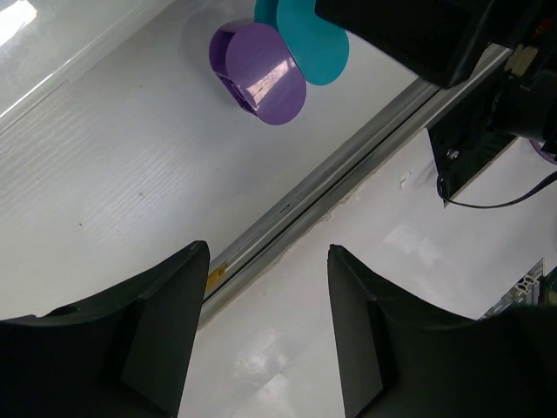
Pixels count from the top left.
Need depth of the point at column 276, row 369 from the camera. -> approx. 15.8in
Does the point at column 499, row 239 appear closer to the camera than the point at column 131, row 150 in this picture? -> no
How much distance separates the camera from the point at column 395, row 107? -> approx. 12.0in
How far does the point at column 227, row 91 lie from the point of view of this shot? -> approx. 8.9in
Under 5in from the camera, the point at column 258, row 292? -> no
